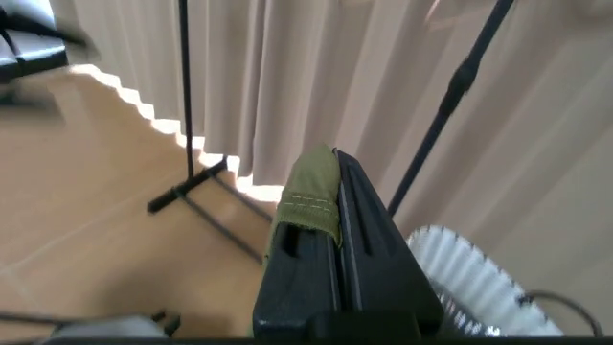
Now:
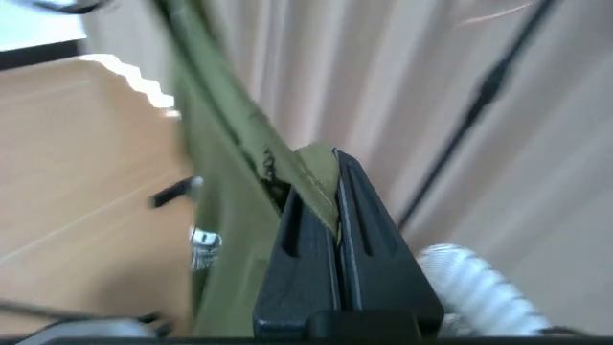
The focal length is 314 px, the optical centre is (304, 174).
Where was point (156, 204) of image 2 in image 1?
[154, 209]
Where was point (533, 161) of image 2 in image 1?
[506, 146]
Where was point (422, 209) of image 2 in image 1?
[410, 198]
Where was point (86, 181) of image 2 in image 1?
[82, 191]
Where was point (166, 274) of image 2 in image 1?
[168, 276]
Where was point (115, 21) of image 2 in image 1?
[103, 33]
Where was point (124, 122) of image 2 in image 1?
[115, 131]
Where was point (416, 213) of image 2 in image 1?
[404, 202]
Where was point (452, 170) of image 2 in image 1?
[435, 159]
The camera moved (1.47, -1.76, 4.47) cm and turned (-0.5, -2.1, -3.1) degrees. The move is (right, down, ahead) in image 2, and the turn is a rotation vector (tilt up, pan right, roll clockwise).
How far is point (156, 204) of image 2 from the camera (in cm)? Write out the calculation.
Match in image 1: (154, 209)
Lens distortion: small
Corrected for the turn = (154, 209) rotated by (0.5, 2.1, 3.1) degrees = (166, 198)
Shift in x = 166 - 156 = 10 px
Pixels from centre = 166 - 304 = -138 px
Depth = (focal length * move right - pixels from centre * move ahead) / shift = (314 * 1.47 - (-138) * 4.47) / 10 = (461.58 - (-616.86)) / 10 = 1078.44 / 10 = 107.8 cm
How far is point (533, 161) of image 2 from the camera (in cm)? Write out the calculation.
Match in image 1: (506, 146)
Lens distortion: small
Corrected for the turn = (506, 146) rotated by (0.5, 2.1, 3.1) degrees = (524, 154)
Shift in x = 524 - 533 = -9 px, too small to triangulate
Estimated depth: about 64.8 cm
